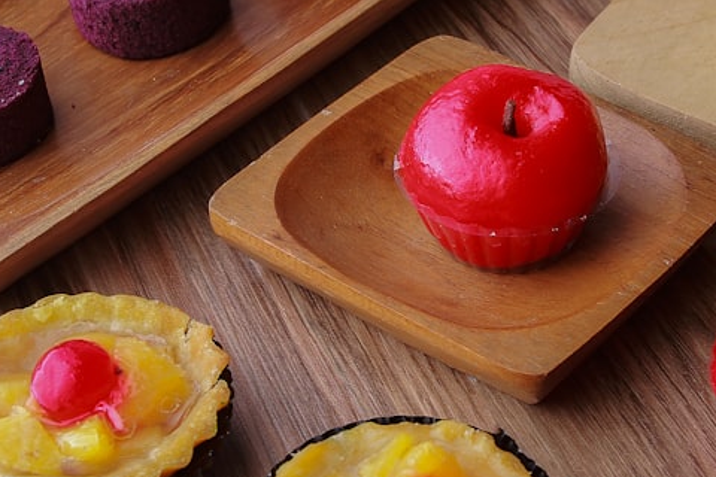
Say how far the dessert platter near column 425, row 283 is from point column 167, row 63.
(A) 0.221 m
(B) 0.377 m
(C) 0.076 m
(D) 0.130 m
(D) 0.130 m
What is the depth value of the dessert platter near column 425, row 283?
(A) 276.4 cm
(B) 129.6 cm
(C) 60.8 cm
(C) 60.8 cm
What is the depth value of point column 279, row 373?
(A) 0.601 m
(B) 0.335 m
(A) 0.601 m
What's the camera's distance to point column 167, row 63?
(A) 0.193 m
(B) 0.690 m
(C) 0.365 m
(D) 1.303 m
(B) 0.690 m
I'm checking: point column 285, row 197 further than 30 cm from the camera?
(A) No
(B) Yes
(B) Yes
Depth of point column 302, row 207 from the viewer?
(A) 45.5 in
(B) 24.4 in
(B) 24.4 in
